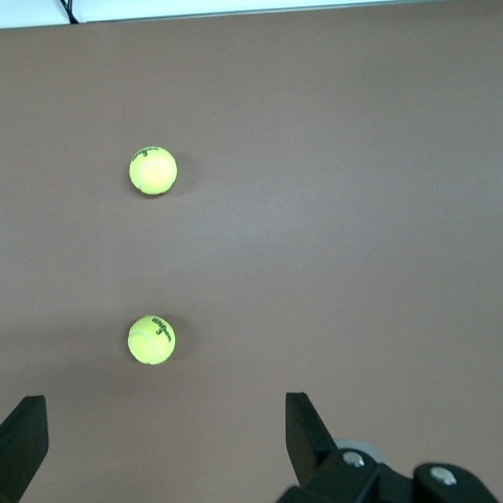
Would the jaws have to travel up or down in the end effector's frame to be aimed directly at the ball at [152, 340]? Down.
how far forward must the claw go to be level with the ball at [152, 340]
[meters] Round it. 0.39m.
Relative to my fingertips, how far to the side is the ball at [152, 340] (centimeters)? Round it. 4cm to the left.
